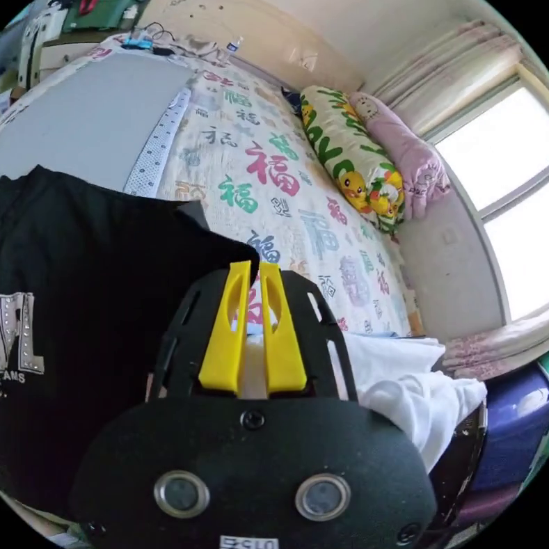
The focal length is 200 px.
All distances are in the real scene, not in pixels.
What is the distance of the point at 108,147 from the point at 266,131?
0.655 meters

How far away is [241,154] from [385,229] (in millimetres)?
963

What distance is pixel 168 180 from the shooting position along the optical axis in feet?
1.228

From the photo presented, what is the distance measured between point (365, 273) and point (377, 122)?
94.8 cm

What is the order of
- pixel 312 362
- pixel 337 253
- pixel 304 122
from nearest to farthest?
1. pixel 312 362
2. pixel 337 253
3. pixel 304 122

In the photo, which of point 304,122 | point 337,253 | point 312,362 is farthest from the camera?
point 304,122

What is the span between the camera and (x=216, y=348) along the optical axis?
70 millimetres

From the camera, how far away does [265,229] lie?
19.67 inches

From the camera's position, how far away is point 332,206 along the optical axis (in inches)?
31.16

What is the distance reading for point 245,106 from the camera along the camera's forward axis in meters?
0.749

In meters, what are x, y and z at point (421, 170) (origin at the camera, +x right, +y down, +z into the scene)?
(0.741, -0.510, 0.753)

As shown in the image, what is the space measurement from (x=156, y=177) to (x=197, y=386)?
17.66 inches

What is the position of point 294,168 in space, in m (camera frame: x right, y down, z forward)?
(0.086, -0.424, 0.731)

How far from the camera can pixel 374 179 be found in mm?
804

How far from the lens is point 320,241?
2.050 feet

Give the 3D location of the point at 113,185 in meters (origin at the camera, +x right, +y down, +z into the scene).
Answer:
(-0.313, -0.176, 0.284)

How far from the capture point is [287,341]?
0.074 m

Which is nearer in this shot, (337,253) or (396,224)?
(337,253)

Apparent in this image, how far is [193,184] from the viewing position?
41.3 centimetres

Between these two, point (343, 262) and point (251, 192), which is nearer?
point (251, 192)

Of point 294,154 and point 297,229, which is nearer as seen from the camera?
point 297,229

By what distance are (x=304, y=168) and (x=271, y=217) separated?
16.91 inches

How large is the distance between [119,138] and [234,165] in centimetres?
32.9
